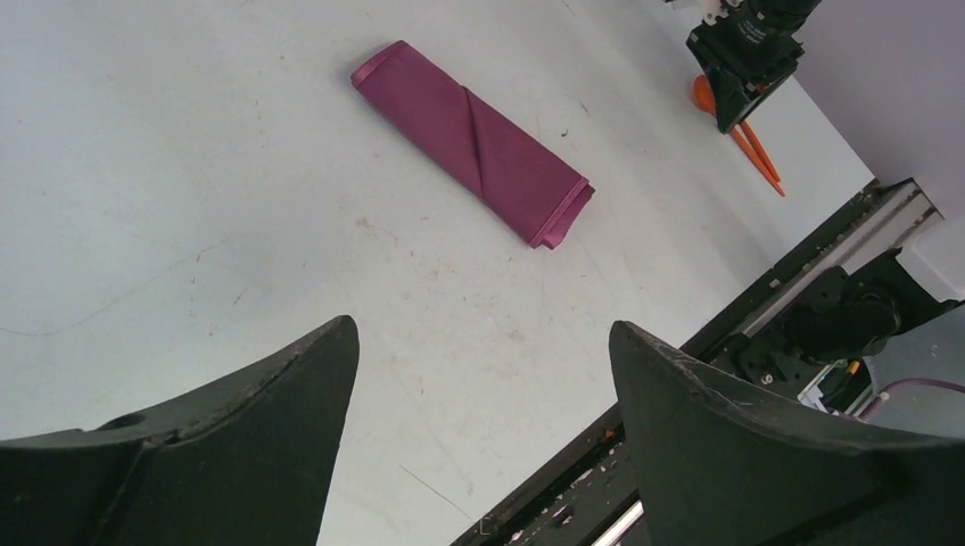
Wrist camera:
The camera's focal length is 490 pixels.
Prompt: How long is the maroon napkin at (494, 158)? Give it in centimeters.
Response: Approx. 24.9 cm

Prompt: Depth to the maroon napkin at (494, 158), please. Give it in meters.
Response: Approx. 0.477 m

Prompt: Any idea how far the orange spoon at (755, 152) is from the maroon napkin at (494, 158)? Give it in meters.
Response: Approx. 0.341 m

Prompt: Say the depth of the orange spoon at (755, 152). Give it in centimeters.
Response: Approx. 59.1 cm

